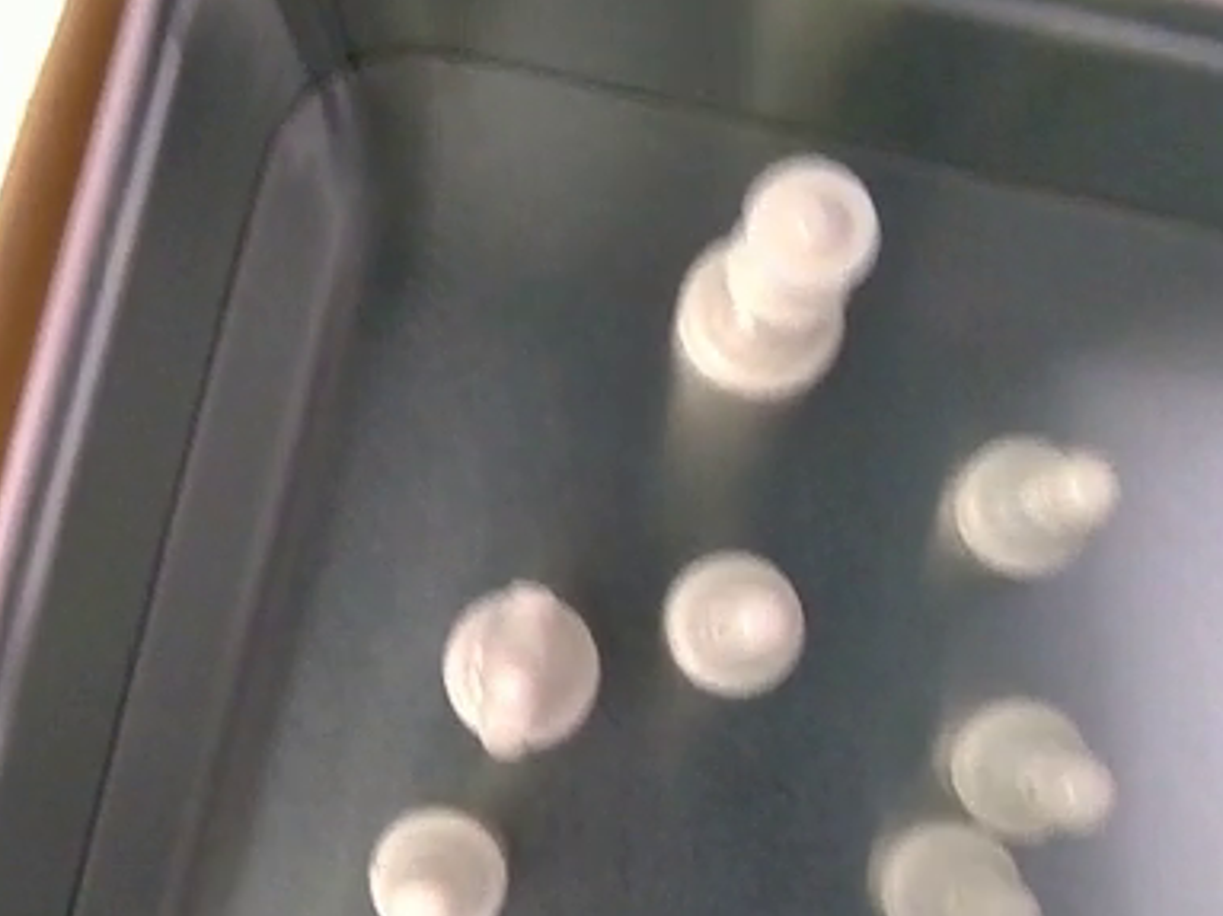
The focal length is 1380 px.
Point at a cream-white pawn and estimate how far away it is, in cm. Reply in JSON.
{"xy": [739, 623], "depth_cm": 15.9}
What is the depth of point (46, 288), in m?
0.122
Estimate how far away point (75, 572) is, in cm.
13.6
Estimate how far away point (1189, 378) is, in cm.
16.5
